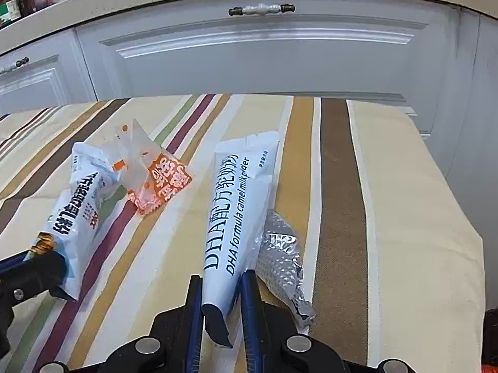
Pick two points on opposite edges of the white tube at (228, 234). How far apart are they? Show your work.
True span ~ 2.6 cm
Endpoints: (206, 231), (260, 240)
Span in the image = sqrt((260 - 206)**2 + (240 - 231)**2) = 55 px
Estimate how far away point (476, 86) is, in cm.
42.9
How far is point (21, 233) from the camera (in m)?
0.227
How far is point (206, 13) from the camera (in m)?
0.510
